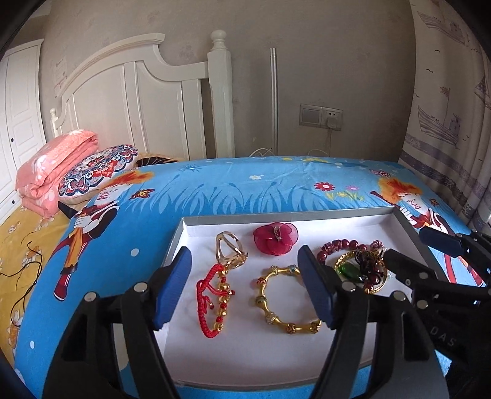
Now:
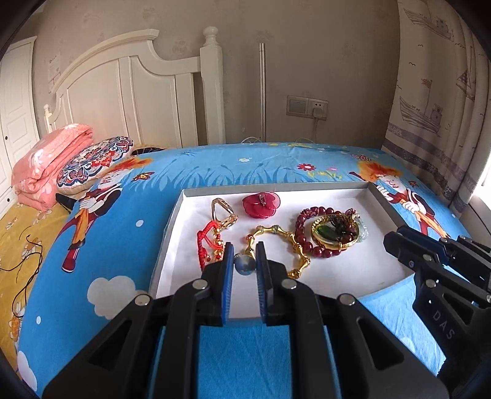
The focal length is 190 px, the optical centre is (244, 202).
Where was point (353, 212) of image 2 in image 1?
[380, 245]
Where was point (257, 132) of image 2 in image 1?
[269, 143]
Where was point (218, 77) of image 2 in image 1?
[227, 84]
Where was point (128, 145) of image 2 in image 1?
[131, 155]
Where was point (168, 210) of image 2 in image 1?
[167, 239]
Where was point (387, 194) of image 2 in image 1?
[411, 217]
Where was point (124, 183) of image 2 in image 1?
[122, 201]
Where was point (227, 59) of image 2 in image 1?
[237, 65]
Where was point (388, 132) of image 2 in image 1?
[405, 144]
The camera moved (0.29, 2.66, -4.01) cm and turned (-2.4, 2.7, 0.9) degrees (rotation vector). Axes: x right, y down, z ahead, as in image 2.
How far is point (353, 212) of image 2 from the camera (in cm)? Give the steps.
Match in image 1: (380, 245)
Lens distortion: too large to triangulate
Estimated depth ≈ 22.1 cm
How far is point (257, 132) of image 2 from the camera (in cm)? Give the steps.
Match in image 1: (269, 143)
Lens distortion: small
Corrected for the turn = (269, 143) rotated by (2.4, -2.7, -0.9) degrees = (259, 134)
Parallax in x = 259 − 257 = 2 px, too small to triangulate
Estimated depth ≈ 73.5 cm
